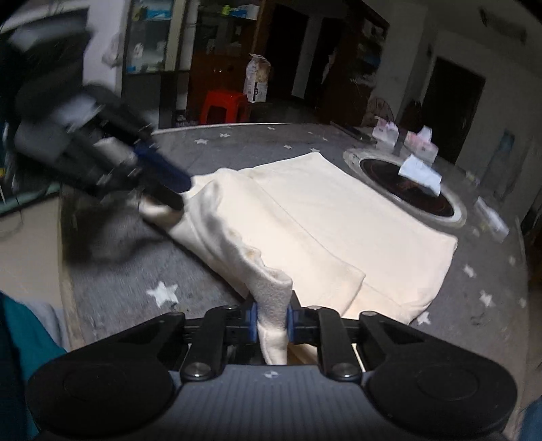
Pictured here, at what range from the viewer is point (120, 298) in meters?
0.16

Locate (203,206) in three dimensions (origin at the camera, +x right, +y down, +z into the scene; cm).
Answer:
(-5.0, -2.0, 18.0)

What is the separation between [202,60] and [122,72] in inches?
31.43

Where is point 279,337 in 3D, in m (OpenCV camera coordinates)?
(0.004, 0.051, 0.119)

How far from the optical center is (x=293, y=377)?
0.05 m

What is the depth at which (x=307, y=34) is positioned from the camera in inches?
151.22

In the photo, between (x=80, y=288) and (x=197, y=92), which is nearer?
(x=80, y=288)

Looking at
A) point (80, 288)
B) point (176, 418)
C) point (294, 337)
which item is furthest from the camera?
point (80, 288)

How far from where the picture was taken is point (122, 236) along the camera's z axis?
209 mm

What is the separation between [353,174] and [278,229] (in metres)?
0.28

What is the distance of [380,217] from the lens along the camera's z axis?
1.033 feet

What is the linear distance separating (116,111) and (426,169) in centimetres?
70.4

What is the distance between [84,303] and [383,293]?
0.818 ft

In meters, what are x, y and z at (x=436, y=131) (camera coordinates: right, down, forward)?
(3.072, -1.912, 3.659)

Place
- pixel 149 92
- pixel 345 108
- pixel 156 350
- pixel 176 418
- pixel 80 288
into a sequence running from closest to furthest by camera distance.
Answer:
pixel 176 418, pixel 156 350, pixel 80 288, pixel 149 92, pixel 345 108

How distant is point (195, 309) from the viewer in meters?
0.17

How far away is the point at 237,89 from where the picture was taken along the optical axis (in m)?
2.07

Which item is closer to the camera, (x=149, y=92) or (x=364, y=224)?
(x=364, y=224)

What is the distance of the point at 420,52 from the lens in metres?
2.79

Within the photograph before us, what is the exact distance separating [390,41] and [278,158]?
444.6cm

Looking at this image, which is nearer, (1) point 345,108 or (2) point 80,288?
(2) point 80,288

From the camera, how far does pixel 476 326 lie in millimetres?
198

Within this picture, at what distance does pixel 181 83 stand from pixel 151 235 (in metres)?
1.98
